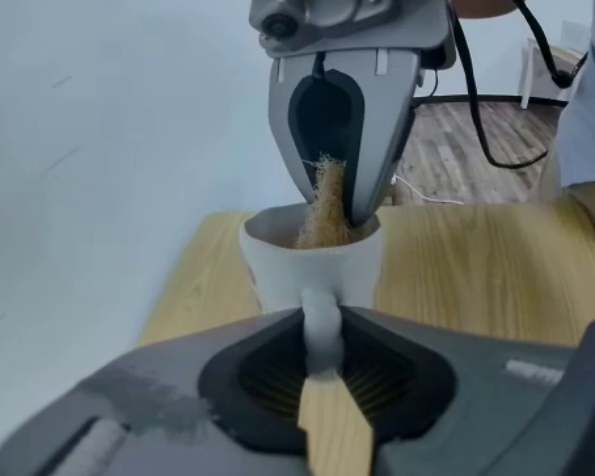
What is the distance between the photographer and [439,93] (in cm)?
137.7

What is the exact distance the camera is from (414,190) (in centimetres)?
103.8

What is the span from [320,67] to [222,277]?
0.274 m

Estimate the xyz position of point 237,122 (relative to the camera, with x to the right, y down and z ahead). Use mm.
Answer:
(-158, -289, 441)

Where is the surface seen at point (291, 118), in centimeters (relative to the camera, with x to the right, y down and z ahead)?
(-0.5, -7.6, 11.2)

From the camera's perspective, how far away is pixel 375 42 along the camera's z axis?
0.060 metres

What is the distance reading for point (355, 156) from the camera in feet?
0.324

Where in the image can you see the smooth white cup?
(282, 260)

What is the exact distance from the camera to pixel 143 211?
277mm

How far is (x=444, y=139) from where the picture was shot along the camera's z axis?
3.786ft

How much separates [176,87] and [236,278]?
36.7 cm

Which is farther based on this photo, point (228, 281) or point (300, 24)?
point (228, 281)

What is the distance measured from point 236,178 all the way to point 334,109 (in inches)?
15.60

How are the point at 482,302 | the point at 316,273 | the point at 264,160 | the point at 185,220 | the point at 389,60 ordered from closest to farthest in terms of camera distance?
the point at 389,60 → the point at 316,273 → the point at 482,302 → the point at 185,220 → the point at 264,160

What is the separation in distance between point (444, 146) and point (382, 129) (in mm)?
1586

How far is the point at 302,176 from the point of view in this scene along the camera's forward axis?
0.424 feet

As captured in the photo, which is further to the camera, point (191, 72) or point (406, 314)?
point (191, 72)

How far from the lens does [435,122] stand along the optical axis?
1286mm
